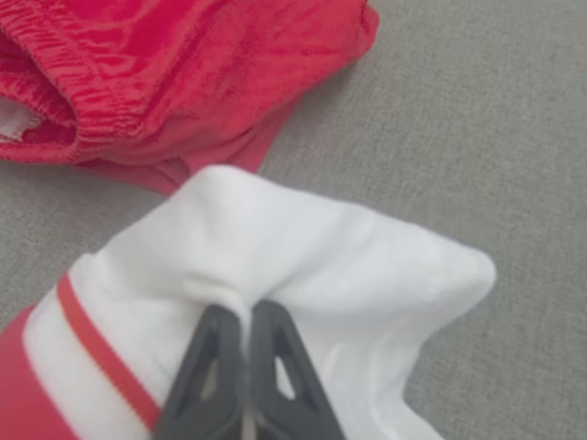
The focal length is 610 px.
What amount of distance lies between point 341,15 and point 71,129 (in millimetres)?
112

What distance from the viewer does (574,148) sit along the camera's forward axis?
290 millimetres

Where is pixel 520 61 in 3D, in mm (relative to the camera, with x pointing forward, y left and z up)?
(313, -112, 79)

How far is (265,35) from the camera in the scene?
23.0 cm

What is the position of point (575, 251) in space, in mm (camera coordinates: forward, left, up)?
(262, -117, -13)

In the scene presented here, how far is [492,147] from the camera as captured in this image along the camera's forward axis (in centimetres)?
28.1

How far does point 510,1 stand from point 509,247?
0.513 feet

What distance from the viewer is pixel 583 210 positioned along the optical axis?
273 millimetres

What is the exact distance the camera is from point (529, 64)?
0.313 m

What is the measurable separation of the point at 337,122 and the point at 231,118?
0.065 meters

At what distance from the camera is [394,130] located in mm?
275

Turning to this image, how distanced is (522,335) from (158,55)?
0.168 metres

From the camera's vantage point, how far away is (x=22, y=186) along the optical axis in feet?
0.778

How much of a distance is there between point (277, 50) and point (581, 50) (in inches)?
7.22

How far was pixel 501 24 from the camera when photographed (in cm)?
32.8

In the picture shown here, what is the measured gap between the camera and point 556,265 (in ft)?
0.841

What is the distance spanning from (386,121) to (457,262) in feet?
0.535

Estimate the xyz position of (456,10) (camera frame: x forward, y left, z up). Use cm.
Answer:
(32.8, -8.4, 11.0)
